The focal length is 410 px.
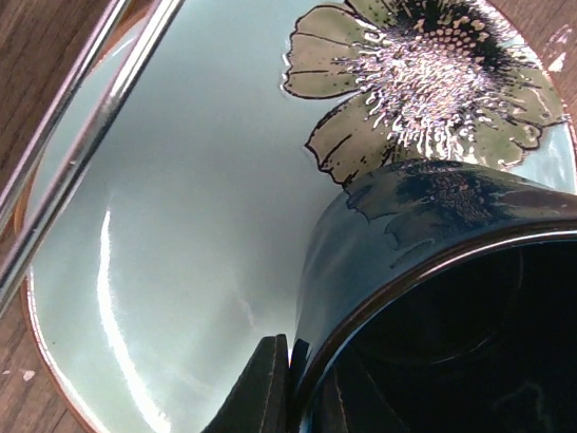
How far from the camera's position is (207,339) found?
15.2cm

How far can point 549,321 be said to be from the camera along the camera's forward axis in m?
0.12

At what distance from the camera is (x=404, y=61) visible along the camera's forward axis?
13.3 cm

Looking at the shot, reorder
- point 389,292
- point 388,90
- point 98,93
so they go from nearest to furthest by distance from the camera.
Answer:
point 389,292, point 98,93, point 388,90

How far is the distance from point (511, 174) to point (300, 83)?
84mm

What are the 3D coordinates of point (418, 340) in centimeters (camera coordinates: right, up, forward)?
(4.6, -4.4, 14.6)

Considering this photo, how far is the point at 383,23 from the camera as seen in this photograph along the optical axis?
12.6cm

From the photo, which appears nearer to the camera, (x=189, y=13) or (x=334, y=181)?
(x=189, y=13)

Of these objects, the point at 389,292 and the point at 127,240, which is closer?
the point at 389,292

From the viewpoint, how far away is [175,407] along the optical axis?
150mm

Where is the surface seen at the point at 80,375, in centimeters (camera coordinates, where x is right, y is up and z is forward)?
(-6.6, -5.1, 13.4)

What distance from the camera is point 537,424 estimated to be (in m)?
0.11

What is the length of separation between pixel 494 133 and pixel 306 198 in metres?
0.07

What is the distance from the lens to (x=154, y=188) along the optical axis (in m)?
0.13

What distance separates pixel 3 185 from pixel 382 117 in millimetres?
138

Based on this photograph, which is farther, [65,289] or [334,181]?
[334,181]

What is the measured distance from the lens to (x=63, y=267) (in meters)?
0.12

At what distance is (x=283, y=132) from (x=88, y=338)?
0.297ft

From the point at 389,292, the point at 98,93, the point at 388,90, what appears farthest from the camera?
the point at 388,90

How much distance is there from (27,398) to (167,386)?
0.08 metres

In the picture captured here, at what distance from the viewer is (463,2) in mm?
124

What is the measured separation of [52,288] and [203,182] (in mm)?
54

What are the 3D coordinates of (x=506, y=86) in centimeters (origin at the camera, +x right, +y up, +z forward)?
(7.6, 4.5, 13.9)
